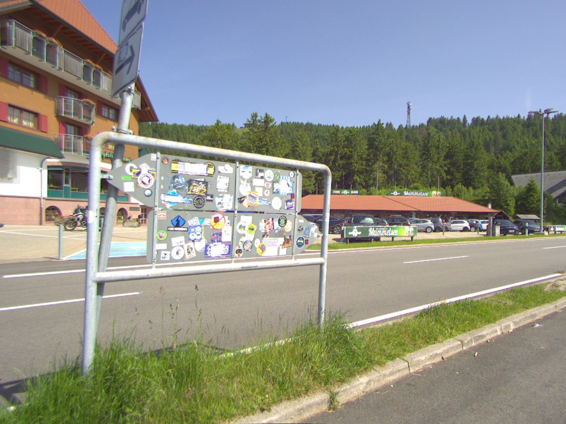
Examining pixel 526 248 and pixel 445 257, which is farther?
pixel 526 248

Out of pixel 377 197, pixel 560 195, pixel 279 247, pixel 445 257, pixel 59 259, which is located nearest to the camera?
pixel 279 247

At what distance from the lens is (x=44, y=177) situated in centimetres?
2618

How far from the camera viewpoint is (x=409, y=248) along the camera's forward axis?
14839 mm

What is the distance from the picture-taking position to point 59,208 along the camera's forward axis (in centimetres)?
2916

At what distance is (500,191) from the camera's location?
72053 millimetres

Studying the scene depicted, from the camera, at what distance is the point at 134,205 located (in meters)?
2.18

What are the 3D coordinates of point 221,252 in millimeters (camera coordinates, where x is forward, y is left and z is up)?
(2523, 445, -282)

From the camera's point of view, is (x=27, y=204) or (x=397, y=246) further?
(x=27, y=204)

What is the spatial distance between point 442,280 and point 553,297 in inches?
84.0

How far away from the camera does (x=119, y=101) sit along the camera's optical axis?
2107mm

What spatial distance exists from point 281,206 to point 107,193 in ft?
4.27

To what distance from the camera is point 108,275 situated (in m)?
7.99

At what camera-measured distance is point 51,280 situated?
7.26m

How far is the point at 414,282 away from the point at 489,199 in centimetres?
7764

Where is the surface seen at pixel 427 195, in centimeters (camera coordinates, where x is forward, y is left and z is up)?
(6951, -2907, 310)

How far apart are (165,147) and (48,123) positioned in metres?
31.9

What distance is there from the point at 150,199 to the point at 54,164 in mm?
32047

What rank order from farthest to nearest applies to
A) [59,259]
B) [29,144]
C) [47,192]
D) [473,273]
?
1. [47,192]
2. [29,144]
3. [59,259]
4. [473,273]

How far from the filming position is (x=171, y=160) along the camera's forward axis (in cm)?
227

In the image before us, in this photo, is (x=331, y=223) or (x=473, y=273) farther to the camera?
(x=331, y=223)

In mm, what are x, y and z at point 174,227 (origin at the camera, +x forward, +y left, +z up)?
(2315, 717, -98)

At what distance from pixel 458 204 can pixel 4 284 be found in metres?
70.7
